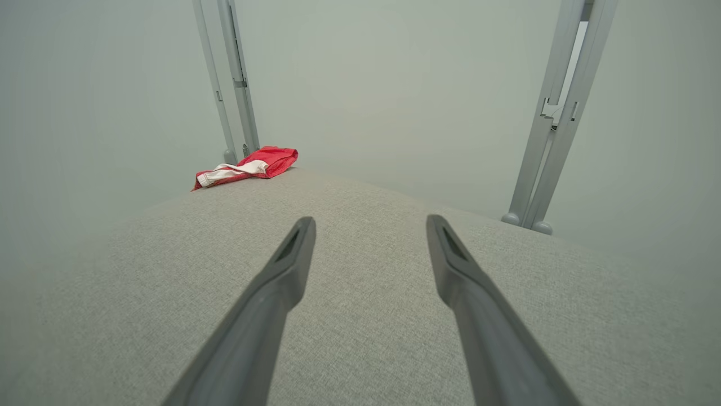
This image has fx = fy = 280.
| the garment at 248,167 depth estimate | 21.7 inches |
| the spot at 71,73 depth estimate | 27.5 inches |
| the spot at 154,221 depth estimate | 16.3 inches |
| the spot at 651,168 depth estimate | 18.9 inches |
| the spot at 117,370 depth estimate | 8.5 inches |
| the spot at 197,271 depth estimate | 12.0 inches |
